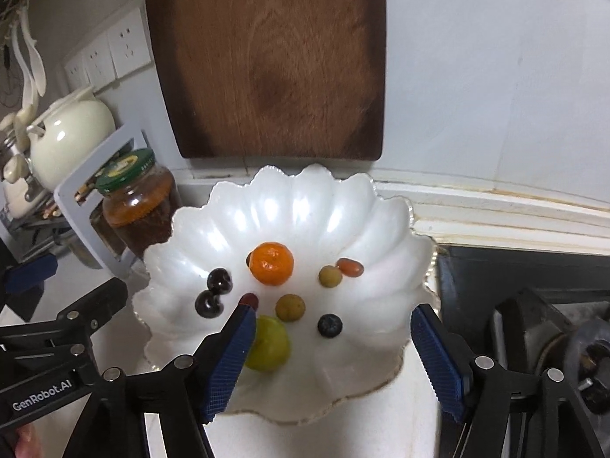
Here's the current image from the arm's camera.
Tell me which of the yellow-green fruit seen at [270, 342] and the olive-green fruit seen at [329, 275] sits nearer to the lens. the yellow-green fruit
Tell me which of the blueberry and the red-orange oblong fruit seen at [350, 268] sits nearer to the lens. the blueberry
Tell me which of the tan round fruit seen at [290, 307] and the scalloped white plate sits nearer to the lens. the tan round fruit
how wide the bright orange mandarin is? 4.5 centimetres
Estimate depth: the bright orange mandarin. 26.1 centimetres
